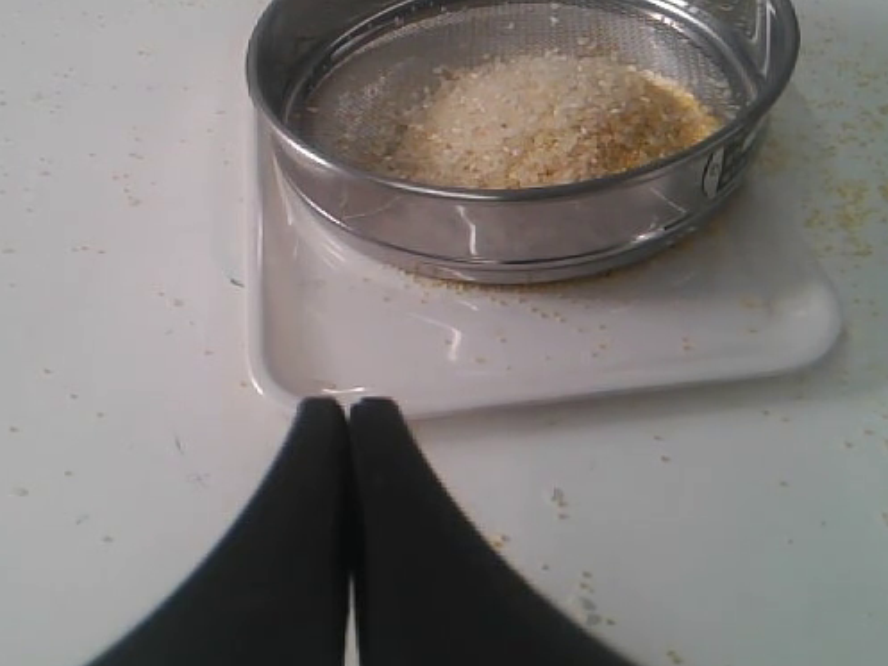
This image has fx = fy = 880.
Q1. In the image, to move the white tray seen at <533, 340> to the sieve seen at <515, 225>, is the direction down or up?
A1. up

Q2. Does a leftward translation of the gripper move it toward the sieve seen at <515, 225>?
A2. no

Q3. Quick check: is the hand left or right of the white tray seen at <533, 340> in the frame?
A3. left

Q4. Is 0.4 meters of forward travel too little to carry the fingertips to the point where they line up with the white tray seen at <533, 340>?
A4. no

